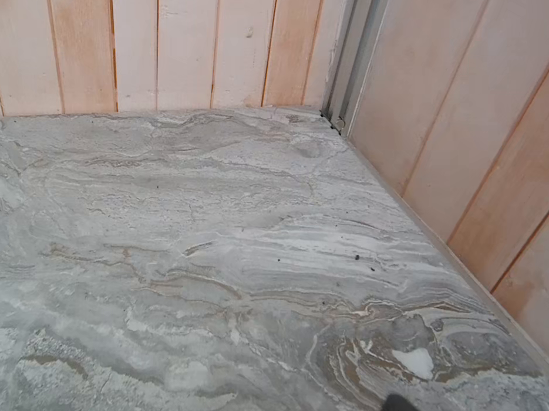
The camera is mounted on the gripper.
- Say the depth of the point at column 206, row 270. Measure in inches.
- 10.6 inches
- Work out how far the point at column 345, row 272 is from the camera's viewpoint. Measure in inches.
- 11.6 inches
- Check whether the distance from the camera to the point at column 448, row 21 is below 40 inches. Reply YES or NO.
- YES
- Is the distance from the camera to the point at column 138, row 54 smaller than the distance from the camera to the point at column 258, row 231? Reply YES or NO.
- NO
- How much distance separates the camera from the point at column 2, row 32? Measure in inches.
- 14.3 inches
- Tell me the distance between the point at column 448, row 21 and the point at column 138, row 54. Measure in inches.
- 12.2 inches
